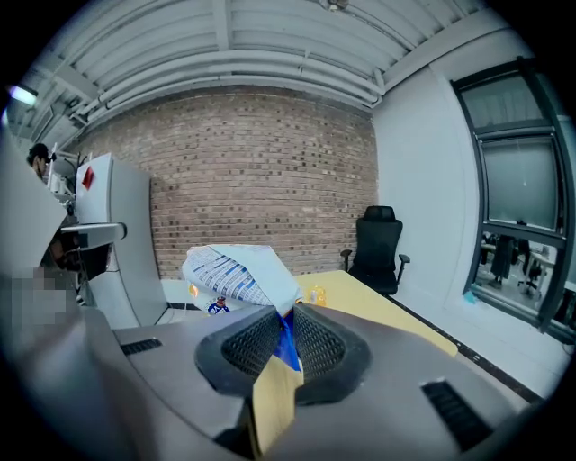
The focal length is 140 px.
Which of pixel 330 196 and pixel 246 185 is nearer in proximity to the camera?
pixel 246 185

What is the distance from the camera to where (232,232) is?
4.174 feet

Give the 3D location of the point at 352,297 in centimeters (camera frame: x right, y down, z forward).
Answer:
(23.9, 22.9, 45.5)

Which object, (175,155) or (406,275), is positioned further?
(406,275)

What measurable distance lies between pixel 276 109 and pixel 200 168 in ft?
3.33

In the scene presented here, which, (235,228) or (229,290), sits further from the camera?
(235,228)

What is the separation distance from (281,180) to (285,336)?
4.425ft

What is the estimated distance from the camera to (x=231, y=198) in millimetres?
1218

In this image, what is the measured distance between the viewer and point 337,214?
1.48 metres

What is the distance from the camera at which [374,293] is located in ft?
1.50

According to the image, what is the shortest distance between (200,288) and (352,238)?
169.7 centimetres

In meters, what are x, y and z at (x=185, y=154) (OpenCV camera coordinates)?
(-1.011, -0.807, 1.036)

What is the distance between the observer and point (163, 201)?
1061 mm

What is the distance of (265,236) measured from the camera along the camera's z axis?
1349 millimetres

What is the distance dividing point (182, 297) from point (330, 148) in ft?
7.72

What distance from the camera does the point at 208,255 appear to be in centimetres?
12.3

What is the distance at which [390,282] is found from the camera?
1.06m

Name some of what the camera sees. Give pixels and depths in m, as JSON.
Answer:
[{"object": "bag", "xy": [237, 269], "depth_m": 0.112}]
